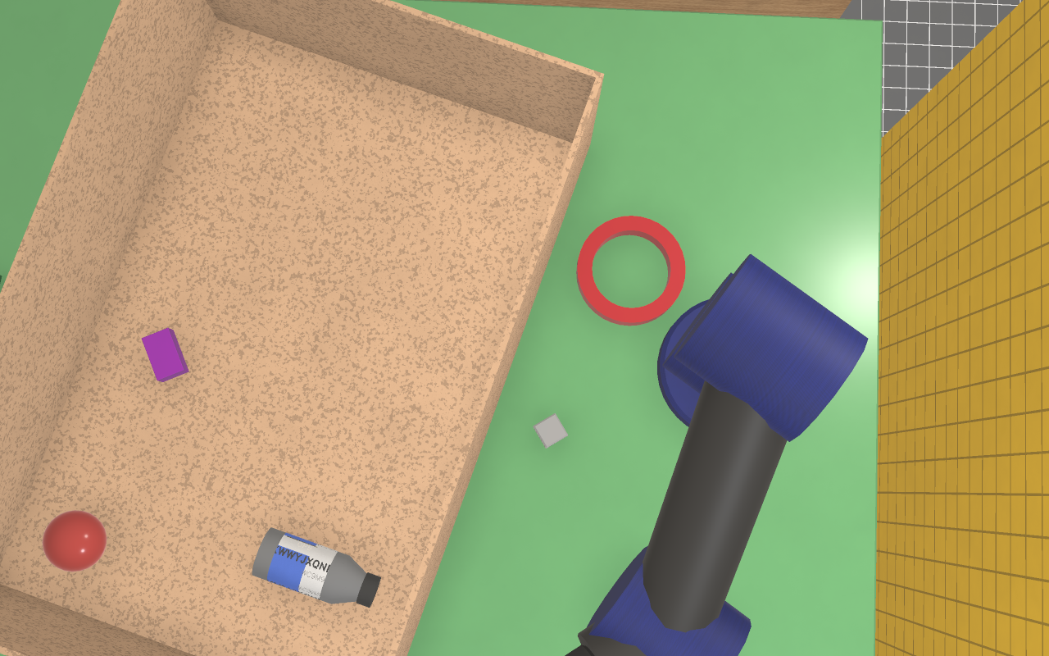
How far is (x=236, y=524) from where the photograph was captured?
4.036ft

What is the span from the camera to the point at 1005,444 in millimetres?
1250

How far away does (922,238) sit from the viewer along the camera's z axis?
1546mm

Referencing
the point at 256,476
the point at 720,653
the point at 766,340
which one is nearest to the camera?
the point at 766,340

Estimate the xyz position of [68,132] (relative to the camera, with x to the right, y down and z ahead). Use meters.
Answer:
(-0.375, -0.161, 1.055)

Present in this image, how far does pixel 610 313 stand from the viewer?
4.050 ft

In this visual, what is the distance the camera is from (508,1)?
5.006ft

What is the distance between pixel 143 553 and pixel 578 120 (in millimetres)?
583

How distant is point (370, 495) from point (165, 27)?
1.554 ft

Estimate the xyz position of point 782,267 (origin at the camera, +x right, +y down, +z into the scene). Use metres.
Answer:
(0.254, -0.059, 1.265)

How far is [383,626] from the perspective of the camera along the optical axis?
121.9cm

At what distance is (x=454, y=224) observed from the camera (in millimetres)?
1267

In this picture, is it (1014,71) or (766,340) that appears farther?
(1014,71)

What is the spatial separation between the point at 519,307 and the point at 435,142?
305mm

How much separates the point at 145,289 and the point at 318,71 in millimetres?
275

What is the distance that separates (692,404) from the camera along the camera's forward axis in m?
1.213

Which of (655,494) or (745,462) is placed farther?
(655,494)
